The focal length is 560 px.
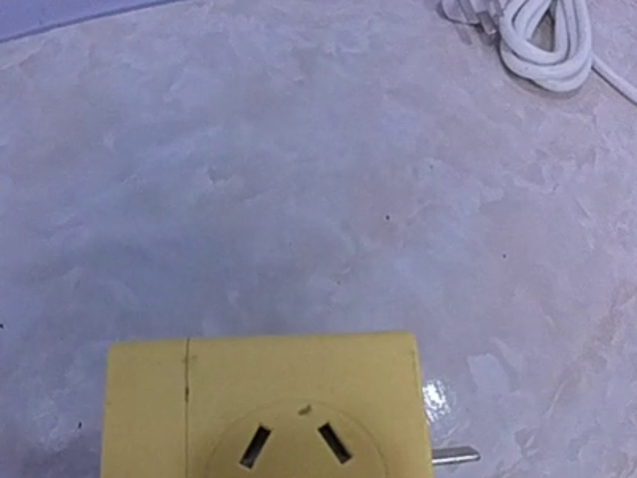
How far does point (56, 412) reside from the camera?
140 millimetres

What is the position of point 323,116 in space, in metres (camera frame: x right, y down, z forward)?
(0.002, -0.048, 0.218)

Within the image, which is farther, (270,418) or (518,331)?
(518,331)

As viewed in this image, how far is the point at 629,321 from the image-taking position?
202 millimetres

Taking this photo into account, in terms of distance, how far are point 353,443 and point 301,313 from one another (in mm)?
99

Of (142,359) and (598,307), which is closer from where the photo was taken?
(142,359)

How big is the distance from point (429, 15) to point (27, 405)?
25.5cm

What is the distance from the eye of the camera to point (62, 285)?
160 mm

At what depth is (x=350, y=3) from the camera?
0.264 meters

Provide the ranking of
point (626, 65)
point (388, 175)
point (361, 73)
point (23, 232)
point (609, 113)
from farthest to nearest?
point (626, 65) → point (609, 113) → point (361, 73) → point (388, 175) → point (23, 232)

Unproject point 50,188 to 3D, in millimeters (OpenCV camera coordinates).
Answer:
(-91, -19, 176)

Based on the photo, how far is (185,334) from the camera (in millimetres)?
161

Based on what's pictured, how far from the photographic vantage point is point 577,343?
19.1cm

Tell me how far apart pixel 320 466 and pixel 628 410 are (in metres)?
0.162

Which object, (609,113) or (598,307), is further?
(609,113)

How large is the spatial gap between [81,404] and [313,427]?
97mm

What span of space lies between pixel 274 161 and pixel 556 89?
15.6cm

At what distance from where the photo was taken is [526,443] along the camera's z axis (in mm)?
166

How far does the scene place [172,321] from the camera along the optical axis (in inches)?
6.38

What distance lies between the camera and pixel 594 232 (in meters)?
0.221

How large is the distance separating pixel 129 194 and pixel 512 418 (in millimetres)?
147

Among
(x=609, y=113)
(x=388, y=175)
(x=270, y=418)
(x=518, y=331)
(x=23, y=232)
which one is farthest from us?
(x=609, y=113)

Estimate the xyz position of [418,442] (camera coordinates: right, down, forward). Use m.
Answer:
(0.015, 0.028, 0.075)
